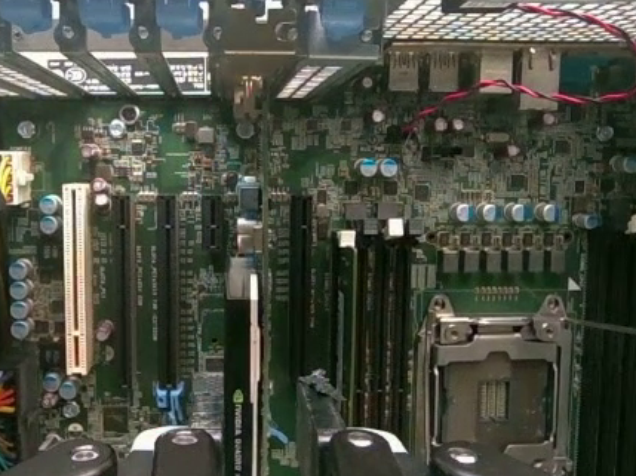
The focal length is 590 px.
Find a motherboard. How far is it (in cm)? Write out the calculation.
Position in the image: (208, 260)
Edge pixels: (24, 342), (587, 275)
Apparent size = sqrt((587 - 24)^2 + (342 - 275)^2) = 567 px
Actual size: about 27.1 cm
Distance = focal length * actual size / apparent size = 590 * 27.1 / 567 = 28.2 cm
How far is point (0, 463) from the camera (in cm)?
24.4
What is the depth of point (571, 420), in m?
0.284
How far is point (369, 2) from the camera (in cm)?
15.6
